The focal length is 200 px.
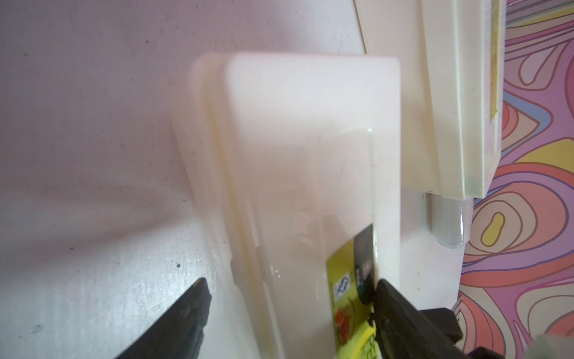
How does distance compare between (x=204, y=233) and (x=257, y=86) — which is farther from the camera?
(x=204, y=233)

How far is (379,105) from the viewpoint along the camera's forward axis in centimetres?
7.9

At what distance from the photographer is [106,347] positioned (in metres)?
0.11

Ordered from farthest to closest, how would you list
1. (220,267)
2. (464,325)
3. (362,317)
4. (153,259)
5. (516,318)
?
1. (464,325)
2. (516,318)
3. (220,267)
4. (153,259)
5. (362,317)

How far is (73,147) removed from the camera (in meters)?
0.09

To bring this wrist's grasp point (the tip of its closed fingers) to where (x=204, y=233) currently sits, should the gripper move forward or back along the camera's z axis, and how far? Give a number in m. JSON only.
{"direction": "forward", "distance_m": 0.035}

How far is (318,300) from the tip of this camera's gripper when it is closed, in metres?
0.02

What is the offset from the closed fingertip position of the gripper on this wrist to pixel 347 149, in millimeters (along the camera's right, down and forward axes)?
(21, -60, -23)

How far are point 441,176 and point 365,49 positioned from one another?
138 mm

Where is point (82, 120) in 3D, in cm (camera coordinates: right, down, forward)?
(-9.4, -2.4, 9.1)

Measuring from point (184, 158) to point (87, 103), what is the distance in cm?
4.6

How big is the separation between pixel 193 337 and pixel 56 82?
0.382 ft

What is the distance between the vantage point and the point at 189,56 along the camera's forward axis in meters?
0.11

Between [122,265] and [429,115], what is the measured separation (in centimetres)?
24.3

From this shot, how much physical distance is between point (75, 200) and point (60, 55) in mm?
60

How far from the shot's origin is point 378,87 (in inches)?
3.02

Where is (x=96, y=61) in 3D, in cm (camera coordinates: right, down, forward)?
(-8.8, -4.9, 9.2)

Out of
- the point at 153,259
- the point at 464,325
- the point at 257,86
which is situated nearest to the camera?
the point at 257,86

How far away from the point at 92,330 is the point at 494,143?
1.091 ft

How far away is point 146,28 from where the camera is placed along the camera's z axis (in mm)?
101

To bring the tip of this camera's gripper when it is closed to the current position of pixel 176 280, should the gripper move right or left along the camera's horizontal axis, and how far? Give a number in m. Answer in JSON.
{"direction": "left", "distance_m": 0.068}

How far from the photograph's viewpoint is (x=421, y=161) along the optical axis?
0.20 metres

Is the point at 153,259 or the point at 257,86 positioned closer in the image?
the point at 257,86

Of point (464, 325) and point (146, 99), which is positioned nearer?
point (146, 99)

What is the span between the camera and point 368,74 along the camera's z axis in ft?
0.24

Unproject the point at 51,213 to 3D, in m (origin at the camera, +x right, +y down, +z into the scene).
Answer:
(-0.105, 0.015, 0.089)

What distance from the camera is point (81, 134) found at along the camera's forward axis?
0.301 ft
